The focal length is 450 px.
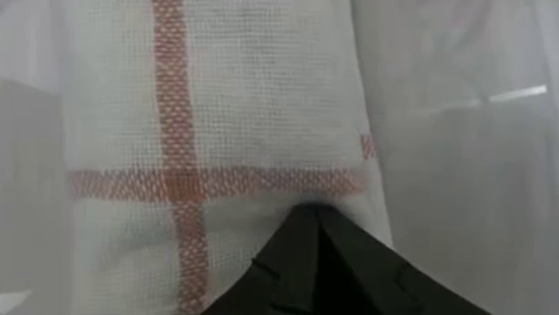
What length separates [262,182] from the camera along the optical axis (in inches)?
4.58

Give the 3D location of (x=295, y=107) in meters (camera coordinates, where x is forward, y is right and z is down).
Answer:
(0.116, 0.004, -0.013)

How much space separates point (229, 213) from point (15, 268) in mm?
108

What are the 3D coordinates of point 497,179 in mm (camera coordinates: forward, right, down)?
(112, 55, 5)

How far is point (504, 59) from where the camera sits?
0.359 ft

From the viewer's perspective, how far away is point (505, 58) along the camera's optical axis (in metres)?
0.109

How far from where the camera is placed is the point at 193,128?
115 millimetres

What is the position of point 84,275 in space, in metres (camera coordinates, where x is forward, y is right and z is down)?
(0.122, -0.053, 0.032)

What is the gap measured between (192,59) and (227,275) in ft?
0.188

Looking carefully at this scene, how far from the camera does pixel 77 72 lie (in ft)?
0.397

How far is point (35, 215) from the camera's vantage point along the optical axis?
0.168 m

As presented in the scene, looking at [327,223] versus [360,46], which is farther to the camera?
[360,46]

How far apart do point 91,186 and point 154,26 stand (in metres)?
0.046

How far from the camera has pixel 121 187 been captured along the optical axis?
11.7 cm

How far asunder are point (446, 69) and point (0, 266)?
17.7cm

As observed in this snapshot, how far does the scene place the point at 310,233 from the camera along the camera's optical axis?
8.8 cm

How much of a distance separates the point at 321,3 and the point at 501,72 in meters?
0.049

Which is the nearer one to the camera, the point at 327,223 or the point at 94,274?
the point at 327,223

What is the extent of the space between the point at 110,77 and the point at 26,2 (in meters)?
0.080

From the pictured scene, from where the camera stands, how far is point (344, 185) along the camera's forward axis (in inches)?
4.60
